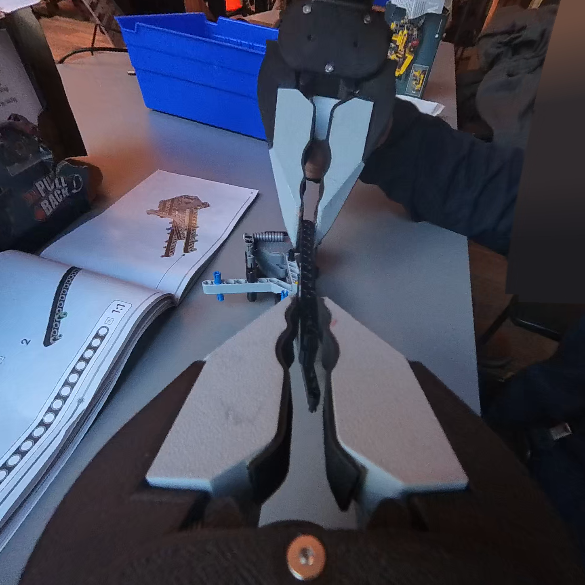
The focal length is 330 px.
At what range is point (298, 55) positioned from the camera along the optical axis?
9.09 inches

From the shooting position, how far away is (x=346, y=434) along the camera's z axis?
0.229ft

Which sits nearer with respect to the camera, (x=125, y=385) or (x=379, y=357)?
(x=379, y=357)

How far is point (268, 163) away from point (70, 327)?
13.31 inches

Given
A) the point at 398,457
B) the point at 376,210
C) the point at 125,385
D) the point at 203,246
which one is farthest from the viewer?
the point at 376,210

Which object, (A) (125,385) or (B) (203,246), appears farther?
(B) (203,246)

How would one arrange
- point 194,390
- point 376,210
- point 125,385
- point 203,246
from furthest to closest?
point 376,210
point 203,246
point 125,385
point 194,390

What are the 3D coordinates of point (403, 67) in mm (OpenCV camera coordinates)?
(240, -476, 747)

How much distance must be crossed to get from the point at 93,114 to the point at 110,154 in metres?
0.137

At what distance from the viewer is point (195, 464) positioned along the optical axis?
65 millimetres

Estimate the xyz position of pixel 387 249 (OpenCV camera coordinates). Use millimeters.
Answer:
(101, -44, 348)

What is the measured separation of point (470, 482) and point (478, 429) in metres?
0.015

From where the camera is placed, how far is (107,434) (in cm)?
18.9

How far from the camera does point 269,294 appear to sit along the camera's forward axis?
0.284m

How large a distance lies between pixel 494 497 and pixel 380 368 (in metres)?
0.040

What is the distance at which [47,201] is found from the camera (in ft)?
0.995

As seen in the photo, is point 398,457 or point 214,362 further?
point 214,362

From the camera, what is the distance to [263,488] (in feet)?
0.225

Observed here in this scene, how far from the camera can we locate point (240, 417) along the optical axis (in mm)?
75

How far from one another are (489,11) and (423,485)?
13.405ft

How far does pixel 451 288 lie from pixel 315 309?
222 mm

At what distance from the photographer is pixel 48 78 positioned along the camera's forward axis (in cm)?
35.5

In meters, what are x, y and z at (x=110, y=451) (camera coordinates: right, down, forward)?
(-0.039, 0.034, 0.068)
